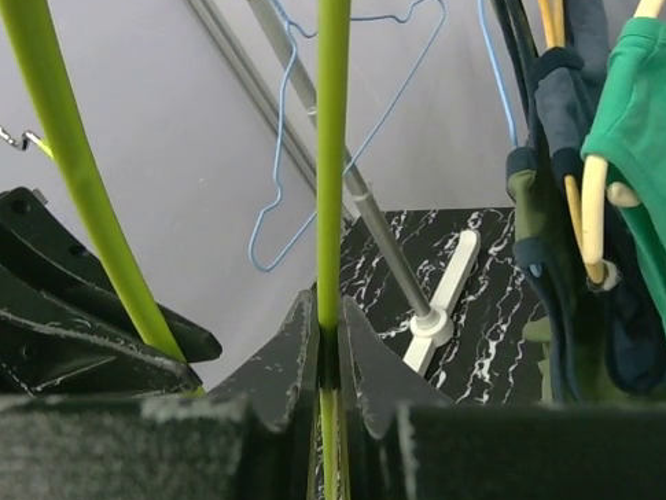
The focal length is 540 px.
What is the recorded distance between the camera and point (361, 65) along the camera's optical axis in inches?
32.48

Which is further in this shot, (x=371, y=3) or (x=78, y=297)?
(x=371, y=3)

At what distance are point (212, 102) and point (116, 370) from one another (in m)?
0.77

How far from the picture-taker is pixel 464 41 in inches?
27.84

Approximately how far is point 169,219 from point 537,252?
67.7 cm

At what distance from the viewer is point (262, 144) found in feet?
3.29

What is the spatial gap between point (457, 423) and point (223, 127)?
95.2 cm

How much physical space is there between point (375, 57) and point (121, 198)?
0.44 meters

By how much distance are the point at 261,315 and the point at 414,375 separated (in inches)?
36.89

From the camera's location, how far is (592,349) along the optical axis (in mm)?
470

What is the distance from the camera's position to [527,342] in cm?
68.2

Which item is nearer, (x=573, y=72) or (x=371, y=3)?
(x=573, y=72)

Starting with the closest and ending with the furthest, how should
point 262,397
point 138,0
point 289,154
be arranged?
1. point 262,397
2. point 138,0
3. point 289,154

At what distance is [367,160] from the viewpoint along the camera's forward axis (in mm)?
987

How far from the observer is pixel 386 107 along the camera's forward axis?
86.7 cm

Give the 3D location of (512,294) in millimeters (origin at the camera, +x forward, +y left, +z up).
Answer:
(753, -252, -62)

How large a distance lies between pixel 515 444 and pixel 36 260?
0.824ft

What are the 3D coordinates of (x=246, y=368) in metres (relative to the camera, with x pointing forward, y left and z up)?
(0.093, 0.015, -0.020)

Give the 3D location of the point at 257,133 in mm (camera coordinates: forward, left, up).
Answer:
(993, 140, 215)

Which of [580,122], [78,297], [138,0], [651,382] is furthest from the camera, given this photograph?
[138,0]

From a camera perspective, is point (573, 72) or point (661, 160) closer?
point (661, 160)

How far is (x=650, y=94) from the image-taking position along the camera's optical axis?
10.05 inches

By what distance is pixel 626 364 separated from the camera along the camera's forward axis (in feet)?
1.51
